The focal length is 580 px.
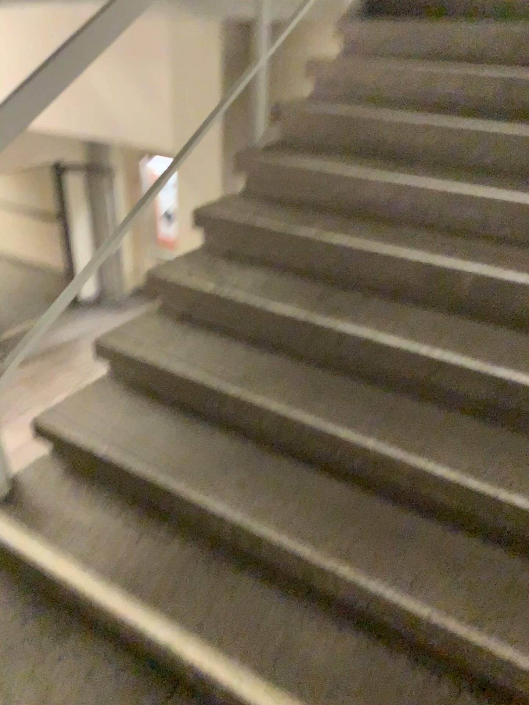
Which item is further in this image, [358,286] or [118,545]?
[358,286]

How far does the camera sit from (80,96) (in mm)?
4297

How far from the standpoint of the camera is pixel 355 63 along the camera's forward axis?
2574 millimetres

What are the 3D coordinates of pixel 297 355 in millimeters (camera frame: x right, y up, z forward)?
(109, -33, 1849)

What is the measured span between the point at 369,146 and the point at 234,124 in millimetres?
1405

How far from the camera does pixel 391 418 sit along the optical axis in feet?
5.46

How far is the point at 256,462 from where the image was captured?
1.66 meters

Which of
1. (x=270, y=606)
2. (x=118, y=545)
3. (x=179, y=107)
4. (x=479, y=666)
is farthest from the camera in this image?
(x=179, y=107)

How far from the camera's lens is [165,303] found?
2.10m

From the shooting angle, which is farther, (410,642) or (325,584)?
(325,584)

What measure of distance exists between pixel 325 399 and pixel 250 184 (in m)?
1.20

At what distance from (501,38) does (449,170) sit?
0.79m

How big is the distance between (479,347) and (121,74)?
3554 millimetres

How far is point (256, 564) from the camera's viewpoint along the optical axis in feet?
4.94

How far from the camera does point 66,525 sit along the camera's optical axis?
1.69 meters

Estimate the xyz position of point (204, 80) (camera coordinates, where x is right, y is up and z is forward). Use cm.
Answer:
(-35, 157, 344)

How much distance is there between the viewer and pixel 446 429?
1616 mm

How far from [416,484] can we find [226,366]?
2.22ft

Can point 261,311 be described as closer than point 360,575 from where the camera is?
No

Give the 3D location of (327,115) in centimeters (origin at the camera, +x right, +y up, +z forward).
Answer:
(27, 97, 245)

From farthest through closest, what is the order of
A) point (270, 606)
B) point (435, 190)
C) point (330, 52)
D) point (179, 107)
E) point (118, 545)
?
point (179, 107) → point (330, 52) → point (435, 190) → point (118, 545) → point (270, 606)

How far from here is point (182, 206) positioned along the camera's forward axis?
371cm

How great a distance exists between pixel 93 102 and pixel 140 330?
289 centimetres
